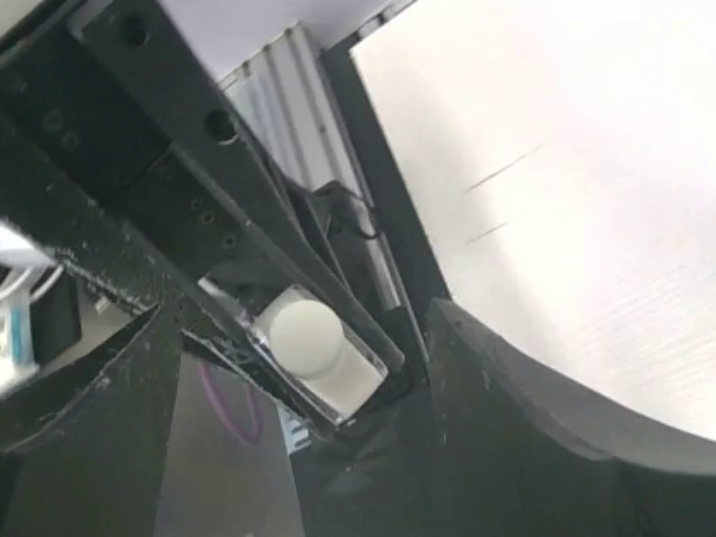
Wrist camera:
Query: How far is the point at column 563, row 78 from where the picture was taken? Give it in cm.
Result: approximately 50.9 centimeters
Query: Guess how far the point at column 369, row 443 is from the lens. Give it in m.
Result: approximately 0.489 meters
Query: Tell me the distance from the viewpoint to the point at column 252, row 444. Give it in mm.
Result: approximately 542 millimeters
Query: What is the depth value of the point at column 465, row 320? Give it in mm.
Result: approximately 130 millimeters
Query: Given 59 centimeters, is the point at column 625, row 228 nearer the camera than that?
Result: yes
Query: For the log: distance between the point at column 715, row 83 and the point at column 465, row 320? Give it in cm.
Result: approximately 40.6 centimeters
